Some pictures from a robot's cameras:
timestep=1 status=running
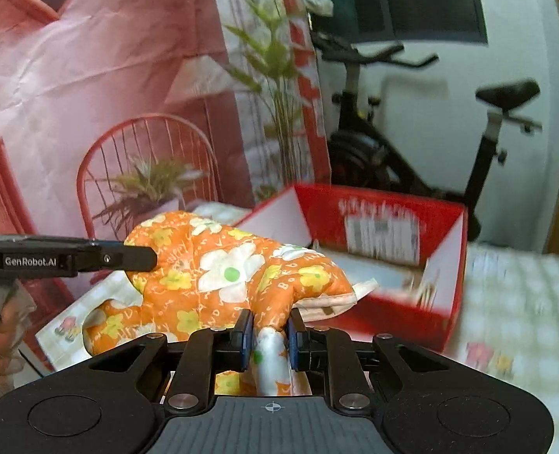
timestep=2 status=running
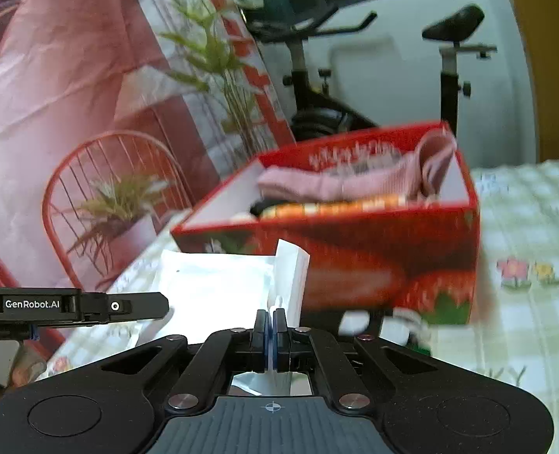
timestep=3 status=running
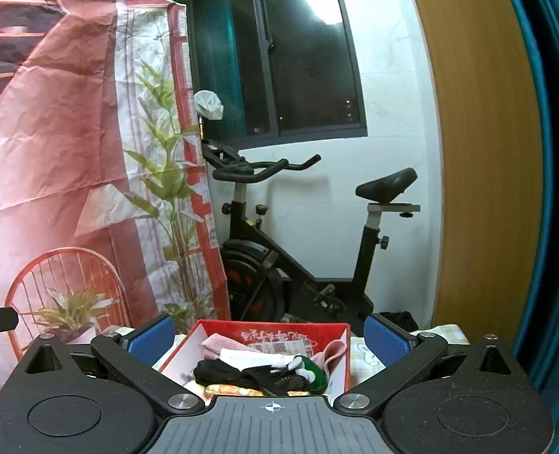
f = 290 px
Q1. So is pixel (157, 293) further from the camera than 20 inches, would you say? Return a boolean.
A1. true

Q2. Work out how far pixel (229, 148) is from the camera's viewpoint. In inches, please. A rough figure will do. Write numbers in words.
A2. fifty-three inches

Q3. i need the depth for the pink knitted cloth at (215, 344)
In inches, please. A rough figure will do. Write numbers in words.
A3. twenty-one inches

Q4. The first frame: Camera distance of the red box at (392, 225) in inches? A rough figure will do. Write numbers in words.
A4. seventeen inches

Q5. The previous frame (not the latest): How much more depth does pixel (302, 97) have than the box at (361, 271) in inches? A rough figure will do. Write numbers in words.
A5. thirty-five inches

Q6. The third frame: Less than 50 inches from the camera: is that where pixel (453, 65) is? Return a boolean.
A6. true

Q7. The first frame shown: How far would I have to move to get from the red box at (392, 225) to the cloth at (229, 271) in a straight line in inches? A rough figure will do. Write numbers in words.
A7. fourteen inches

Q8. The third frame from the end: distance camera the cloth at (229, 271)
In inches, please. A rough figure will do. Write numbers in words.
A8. seven inches

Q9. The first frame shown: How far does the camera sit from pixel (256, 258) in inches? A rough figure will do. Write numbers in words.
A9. seven inches

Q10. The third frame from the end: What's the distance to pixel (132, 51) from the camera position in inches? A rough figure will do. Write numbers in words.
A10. twenty-two inches

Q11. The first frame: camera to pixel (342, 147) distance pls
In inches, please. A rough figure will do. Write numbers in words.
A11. forty-seven inches

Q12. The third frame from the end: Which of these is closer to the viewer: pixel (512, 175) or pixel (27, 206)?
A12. pixel (27, 206)

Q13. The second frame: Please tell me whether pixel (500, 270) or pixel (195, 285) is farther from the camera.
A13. pixel (500, 270)

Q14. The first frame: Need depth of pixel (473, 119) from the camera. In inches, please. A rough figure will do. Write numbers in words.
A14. thirty-eight inches

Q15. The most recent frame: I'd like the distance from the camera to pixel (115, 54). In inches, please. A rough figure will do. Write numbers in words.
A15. twenty-eight inches

